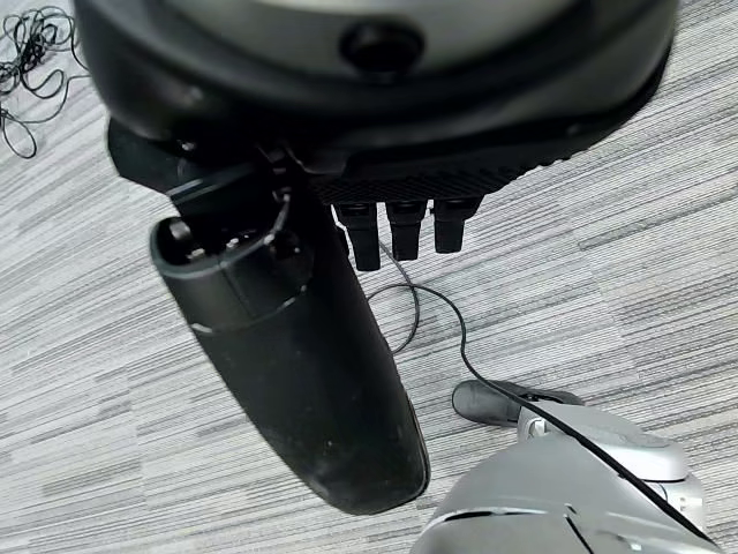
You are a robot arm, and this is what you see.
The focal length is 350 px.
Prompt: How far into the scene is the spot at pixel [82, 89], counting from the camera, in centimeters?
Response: The camera is 113.8 cm from the spot at pixel [82, 89].

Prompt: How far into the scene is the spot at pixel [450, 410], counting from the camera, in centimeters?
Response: The camera is 63.2 cm from the spot at pixel [450, 410].

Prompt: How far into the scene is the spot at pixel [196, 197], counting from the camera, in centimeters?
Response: The camera is 6.2 cm from the spot at pixel [196, 197].

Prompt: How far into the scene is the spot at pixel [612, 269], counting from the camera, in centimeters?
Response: The camera is 58.4 cm from the spot at pixel [612, 269].

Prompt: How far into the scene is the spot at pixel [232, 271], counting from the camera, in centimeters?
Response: The camera is 6.3 cm from the spot at pixel [232, 271].

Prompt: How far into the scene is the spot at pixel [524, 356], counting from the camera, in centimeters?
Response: The camera is 60.3 cm from the spot at pixel [524, 356].

